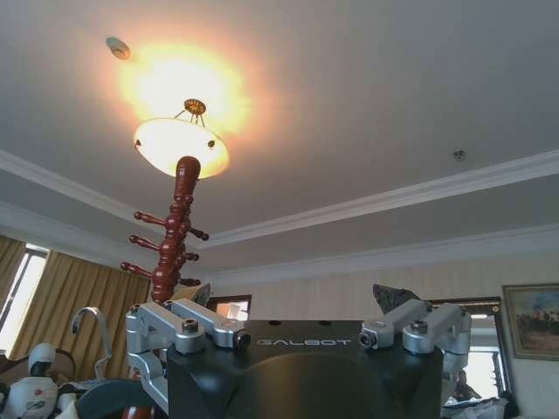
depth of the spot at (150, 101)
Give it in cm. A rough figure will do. approximately 225 cm
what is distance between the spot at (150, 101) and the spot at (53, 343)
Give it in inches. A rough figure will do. approximately 154 in
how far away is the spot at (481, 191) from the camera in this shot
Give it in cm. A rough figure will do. approximately 260 cm
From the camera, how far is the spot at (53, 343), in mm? approximately 4451 mm
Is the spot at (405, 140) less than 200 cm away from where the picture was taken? no
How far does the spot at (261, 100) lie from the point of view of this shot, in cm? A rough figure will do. approximately 215 cm
